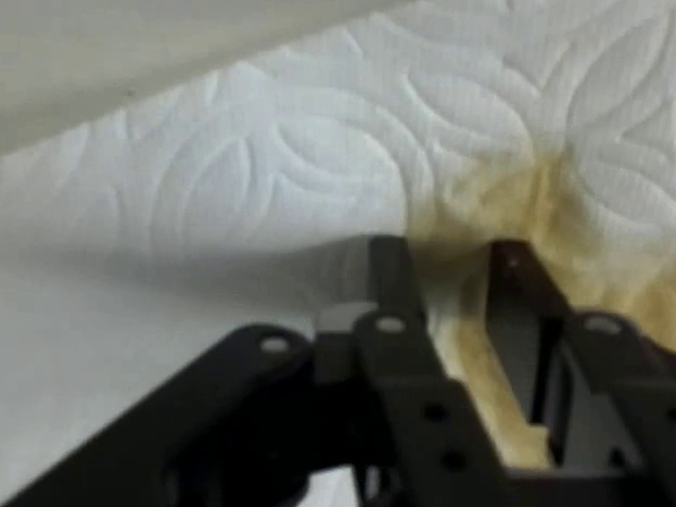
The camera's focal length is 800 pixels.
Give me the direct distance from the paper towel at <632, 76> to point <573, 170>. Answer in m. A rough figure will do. about 0.02m
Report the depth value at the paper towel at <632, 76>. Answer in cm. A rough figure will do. about 15cm
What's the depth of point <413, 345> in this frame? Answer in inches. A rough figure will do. about 5in
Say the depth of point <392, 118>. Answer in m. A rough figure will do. about 0.16m
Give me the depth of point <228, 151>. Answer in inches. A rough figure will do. about 6in
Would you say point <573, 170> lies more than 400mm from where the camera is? no
